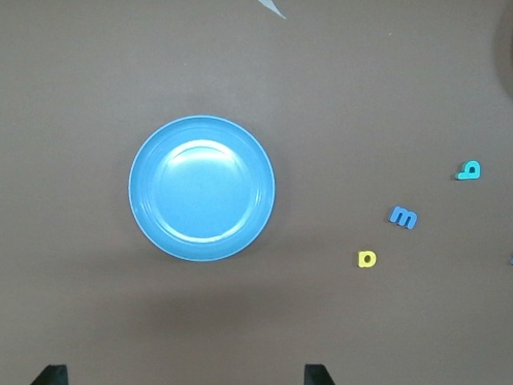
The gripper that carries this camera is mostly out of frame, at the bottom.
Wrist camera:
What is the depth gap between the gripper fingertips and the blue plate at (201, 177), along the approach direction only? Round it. 40 cm.
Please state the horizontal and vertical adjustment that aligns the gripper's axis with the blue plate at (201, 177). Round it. Left: 1 cm and up: 9 cm.
